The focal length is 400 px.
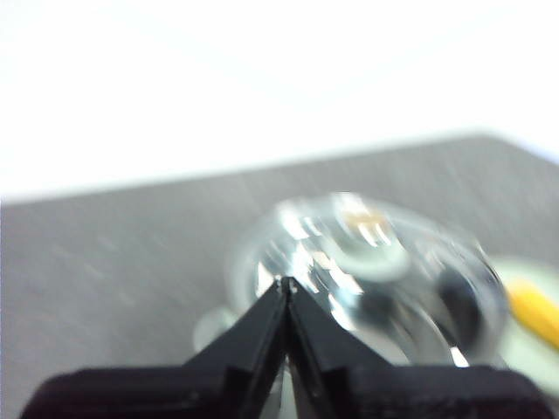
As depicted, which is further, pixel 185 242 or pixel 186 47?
pixel 186 47

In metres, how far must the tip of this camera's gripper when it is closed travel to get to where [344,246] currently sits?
0.204

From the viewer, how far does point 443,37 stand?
2.951 ft

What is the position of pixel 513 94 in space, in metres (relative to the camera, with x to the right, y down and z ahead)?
(0.601, -0.306, 1.055)

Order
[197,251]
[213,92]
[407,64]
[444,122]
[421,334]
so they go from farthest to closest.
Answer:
[444,122], [407,64], [213,92], [197,251], [421,334]

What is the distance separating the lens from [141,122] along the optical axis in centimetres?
74.9

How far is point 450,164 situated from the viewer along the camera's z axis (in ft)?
2.853

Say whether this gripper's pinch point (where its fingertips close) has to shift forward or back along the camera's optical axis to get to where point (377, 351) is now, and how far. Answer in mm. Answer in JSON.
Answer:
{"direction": "forward", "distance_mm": 274}

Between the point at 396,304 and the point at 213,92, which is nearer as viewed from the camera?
the point at 396,304

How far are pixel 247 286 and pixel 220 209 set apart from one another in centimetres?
37.0

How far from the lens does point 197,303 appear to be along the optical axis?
51.5cm

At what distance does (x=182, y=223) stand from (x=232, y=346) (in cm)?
61.0

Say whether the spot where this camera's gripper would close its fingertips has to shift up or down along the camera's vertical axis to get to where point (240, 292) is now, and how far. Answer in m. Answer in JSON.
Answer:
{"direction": "down", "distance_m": 0.045}

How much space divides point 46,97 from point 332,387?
0.765 metres

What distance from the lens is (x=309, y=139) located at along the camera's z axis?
906mm

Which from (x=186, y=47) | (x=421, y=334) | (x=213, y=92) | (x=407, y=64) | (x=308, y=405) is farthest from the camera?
(x=407, y=64)

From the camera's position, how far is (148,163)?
0.792m

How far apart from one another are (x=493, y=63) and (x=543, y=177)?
1.118ft

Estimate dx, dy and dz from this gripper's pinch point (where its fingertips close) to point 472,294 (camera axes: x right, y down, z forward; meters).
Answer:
(0.171, 0.051, 0.233)

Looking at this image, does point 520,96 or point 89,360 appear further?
point 520,96

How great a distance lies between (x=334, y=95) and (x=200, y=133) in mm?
306

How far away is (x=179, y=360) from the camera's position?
0.439m

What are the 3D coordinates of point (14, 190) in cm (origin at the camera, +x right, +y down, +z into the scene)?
(-49.7, -3.6, 72.8)

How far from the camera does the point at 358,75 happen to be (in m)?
0.872

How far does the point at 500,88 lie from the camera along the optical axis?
1.031 metres

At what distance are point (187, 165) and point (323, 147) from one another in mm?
316

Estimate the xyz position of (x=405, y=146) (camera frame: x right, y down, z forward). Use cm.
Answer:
(28.7, -15.4, 95.3)
